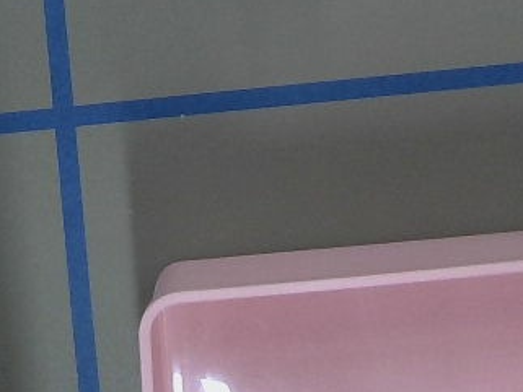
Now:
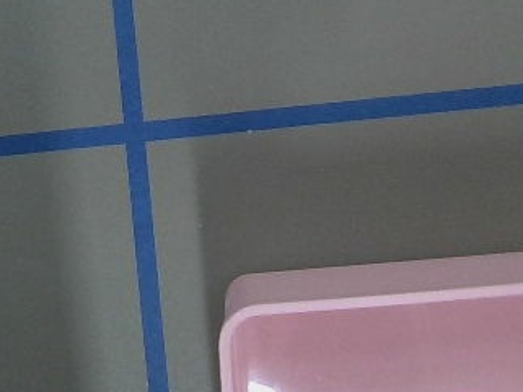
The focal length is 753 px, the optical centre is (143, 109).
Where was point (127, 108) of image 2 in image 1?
[57, 92]
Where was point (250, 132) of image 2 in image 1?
[183, 117]
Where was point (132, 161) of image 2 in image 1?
[62, 147]
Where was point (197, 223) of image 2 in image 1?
[129, 210]
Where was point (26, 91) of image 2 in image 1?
out of view
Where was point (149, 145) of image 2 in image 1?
[79, 130]
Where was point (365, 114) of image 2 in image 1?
[300, 99]
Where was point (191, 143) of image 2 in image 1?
[123, 129]
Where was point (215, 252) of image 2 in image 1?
[147, 240]
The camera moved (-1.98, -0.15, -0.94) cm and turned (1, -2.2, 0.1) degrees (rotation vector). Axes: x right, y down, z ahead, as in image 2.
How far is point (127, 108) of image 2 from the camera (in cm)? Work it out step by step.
In image 1: (57, 92)
Lens distortion: small
With the camera's turn undone = (57, 92) rotated by (-1, 2.2, -0.1) degrees = (86, 105)
Disparity in x = 86 − 127 = -41 px
Pixels from centre = 86 − 143 = -57 px
Depth = (focal length × move right − pixels from centre × move ahead) / disparity = (753 × (-1.98) − (-57) × (-0.94)) / (-41) = (-1490.94 − 53.58) / (-41) = -1544.52 / (-41) = 37.7 cm
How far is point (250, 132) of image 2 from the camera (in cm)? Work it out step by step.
In image 1: (183, 117)
Lens distortion: small
With the camera's turn undone = (183, 117) rotated by (-1, 2.2, -0.1) degrees = (212, 130)
Disparity in x = 212 − 250 = -38 px
Pixels from centre = 212 − 143 = 69 px
Depth = (focal length × move right − pixels from centre × move ahead) / disparity = (753 × (-1.98) − 69 × (-0.94)) / (-38) = (-1490.94 − (-64.86)) / (-38) = -1426.08 / (-38) = 37.5 cm
